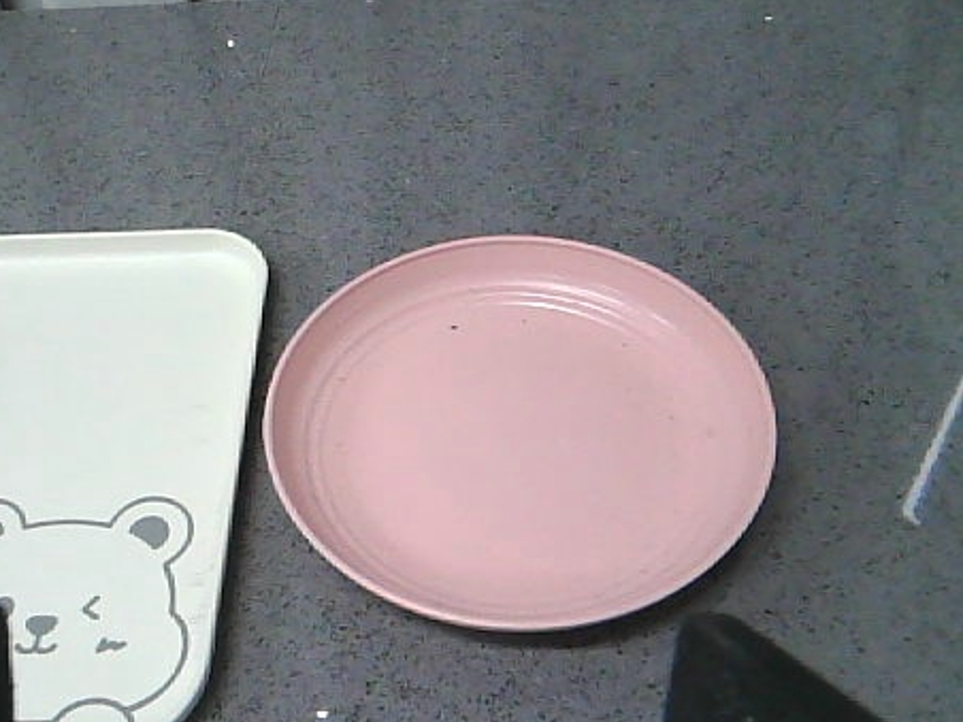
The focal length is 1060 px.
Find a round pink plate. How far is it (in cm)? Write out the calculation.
Position in the image: (523, 429)
Edge pixels: (265, 433), (774, 433)
Size in pixels = 774 - 265 = 509 px
True size ~ 19.8 cm
Depth = focal length * true size / size in pixels = 1060 * 19.8 / 509 = 41.2 cm
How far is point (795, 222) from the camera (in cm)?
52.0
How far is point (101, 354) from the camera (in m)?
0.50
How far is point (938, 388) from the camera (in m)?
0.45
